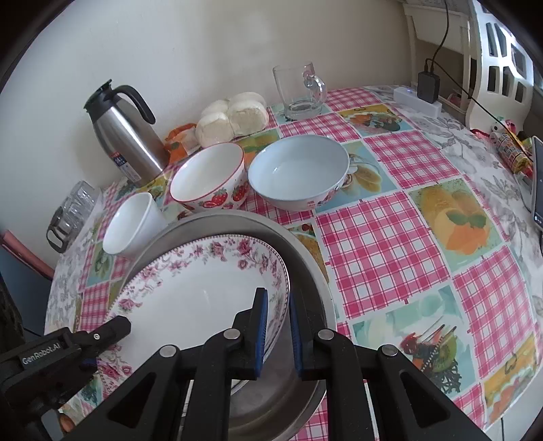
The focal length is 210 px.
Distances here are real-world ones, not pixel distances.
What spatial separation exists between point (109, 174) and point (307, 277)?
2.456ft

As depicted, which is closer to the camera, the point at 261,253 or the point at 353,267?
the point at 261,253

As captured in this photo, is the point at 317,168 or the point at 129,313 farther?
the point at 317,168

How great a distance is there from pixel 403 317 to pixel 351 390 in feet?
0.491

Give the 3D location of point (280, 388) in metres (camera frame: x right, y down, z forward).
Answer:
(0.004, 0.120, 0.137)

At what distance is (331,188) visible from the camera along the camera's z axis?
0.188m

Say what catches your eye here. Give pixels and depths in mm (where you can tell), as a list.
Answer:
- steel thermos jug [125, 132]: 320 mm
- steel basin [305, 257]: 155 mm
- strawberry bowl [210, 176]: 303 mm
- pale blue bowl [299, 169]: 250 mm
- white MAX bowl [132, 223]: 307 mm
- glass mug [299, 88]

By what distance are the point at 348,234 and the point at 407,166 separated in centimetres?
15.1

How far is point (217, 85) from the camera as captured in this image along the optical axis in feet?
1.358

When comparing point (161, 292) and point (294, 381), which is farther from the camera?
point (161, 292)

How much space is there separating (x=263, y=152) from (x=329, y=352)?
23.7 centimetres

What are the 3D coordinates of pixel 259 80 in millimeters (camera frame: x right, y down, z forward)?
(-41, -409, 422)

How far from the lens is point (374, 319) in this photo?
16.6 cm

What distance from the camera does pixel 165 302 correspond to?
7.35 inches

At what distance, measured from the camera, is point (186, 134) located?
1.310 feet

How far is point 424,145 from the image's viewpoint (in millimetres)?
254

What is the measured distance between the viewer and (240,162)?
236mm

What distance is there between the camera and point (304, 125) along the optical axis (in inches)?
13.95
